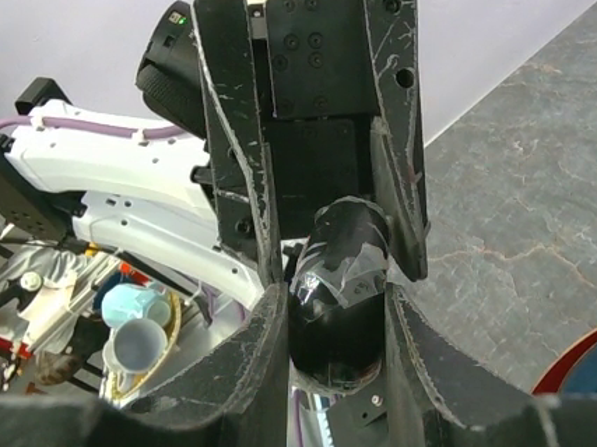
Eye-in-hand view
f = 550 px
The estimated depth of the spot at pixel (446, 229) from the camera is twenty-five inches.
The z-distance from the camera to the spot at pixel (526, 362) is eighteen inches.
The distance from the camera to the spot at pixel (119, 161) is sixteen inches.
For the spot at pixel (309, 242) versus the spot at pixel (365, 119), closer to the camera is the spot at pixel (309, 242).
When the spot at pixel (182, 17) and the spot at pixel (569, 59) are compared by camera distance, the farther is the spot at pixel (569, 59).
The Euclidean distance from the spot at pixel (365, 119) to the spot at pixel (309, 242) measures four inches.
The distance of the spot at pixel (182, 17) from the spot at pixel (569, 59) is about twenty-one inches.
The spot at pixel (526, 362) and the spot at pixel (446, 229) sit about eight inches from each other.
